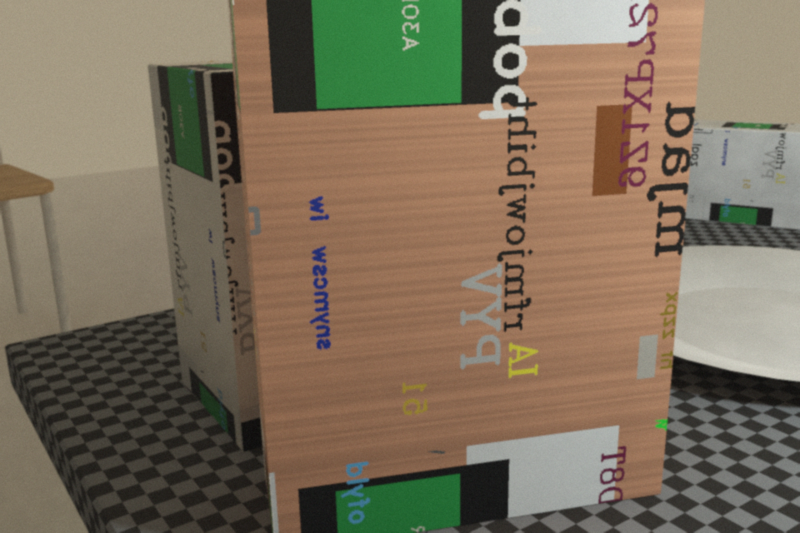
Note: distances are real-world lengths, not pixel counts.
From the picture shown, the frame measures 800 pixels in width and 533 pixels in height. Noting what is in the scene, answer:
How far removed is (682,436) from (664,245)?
4.95 inches

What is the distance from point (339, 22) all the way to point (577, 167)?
0.323 feet

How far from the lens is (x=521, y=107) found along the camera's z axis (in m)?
0.28

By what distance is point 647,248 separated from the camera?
303 mm

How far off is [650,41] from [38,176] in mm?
2149

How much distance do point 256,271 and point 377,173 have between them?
0.05 metres

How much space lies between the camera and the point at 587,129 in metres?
0.28

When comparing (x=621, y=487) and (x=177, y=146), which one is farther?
(x=177, y=146)

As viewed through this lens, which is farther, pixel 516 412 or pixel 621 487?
pixel 621 487

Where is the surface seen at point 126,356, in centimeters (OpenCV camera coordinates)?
(-16.7, 5.5, 49.0)

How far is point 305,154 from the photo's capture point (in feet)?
0.86

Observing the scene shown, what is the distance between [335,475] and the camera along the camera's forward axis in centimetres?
30.1

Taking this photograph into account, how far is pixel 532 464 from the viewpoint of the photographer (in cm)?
31.9

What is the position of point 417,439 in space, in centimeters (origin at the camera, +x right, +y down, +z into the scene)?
(0.7, 6.5, 30.4)

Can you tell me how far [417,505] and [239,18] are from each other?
190 millimetres

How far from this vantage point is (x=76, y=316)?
95.89 inches

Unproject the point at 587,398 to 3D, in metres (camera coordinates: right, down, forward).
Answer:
(0.074, 0.052, 0.316)

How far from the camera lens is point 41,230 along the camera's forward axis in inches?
136.23

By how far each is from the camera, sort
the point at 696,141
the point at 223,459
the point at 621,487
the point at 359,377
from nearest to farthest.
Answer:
the point at 359,377 < the point at 621,487 < the point at 223,459 < the point at 696,141

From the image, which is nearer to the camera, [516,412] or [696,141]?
[516,412]

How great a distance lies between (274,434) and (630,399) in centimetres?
14.1

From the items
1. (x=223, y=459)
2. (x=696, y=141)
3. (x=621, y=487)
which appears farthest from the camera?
(x=696, y=141)

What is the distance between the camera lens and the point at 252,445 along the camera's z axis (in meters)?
0.38
